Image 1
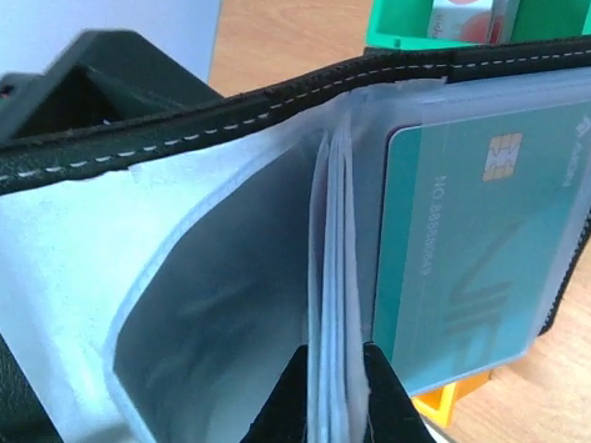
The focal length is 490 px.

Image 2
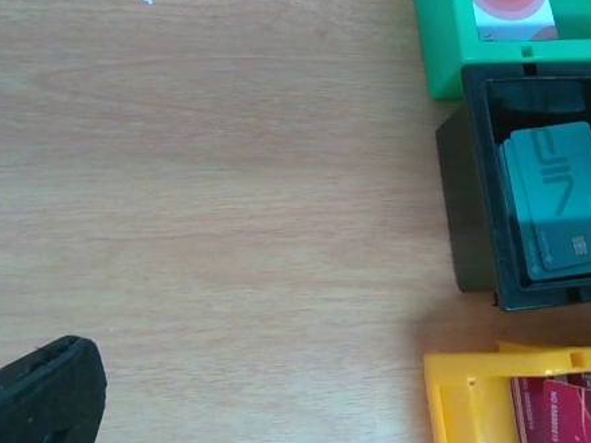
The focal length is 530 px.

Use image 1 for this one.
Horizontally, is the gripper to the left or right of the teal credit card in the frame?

left

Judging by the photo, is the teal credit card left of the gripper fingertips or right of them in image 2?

right

